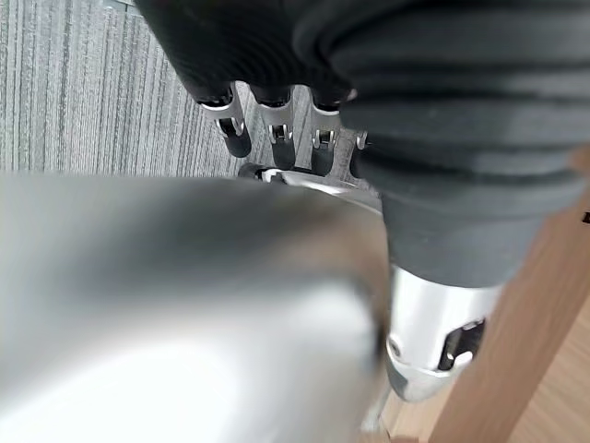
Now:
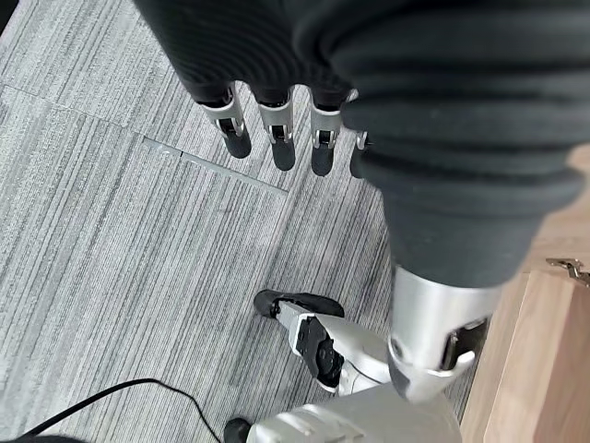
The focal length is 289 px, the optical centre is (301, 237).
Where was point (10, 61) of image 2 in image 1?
out of view
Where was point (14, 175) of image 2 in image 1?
out of view
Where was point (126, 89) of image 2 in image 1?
out of view
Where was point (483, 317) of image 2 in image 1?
on the gripper
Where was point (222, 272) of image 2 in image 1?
[200, 148]
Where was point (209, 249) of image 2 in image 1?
[182, 124]
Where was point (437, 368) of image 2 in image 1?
on the gripper
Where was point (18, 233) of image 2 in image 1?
out of view
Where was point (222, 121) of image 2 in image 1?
on the gripper
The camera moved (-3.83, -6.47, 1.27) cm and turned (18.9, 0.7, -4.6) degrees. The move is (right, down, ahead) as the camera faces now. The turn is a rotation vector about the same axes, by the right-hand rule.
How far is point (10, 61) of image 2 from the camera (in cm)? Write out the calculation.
Match in image 1: out of view, so can't triangulate
Estimated depth ≈ 55.2 cm
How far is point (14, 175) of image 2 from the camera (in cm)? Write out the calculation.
Match in image 1: out of view, so can't triangulate
Estimated depth ≈ 54.1 cm
